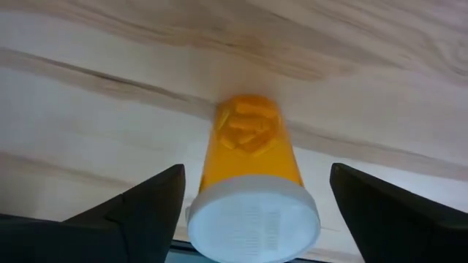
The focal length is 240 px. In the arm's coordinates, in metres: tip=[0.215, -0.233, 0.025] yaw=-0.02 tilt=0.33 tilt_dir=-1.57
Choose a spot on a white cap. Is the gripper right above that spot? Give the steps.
White cap: pixel (252, 215)
Spot straight below the gripper: (257, 174)
Error right in the picture ≈ -0.004 m
Error up in the picture ≈ 0.018 m (as if seen from straight overhead; perspective puts the point's pixel below the landing spot)
Picture right, in the arm's axes = (cos(yaw), sin(yaw)) = (cos(-0.02), sin(-0.02)) = (1.000, -0.020)
Picture up, in the arm's axes = (-sin(yaw), cos(yaw)) = (0.020, 1.000)
Move = error right × picture right + error up × picture up = -0.004 × (1.000, -0.020) + 0.018 × (0.020, 1.000) = (-0.004, 0.018) m
Target = tip + move = (0.215, -0.233) + (-0.004, 0.018) = (0.211, -0.215) m
Length of the move = √((-0.004)² + 0.018²) = 0.018 m
Lined up (within 0.02 m)? 0.018 < 0.02, so yes
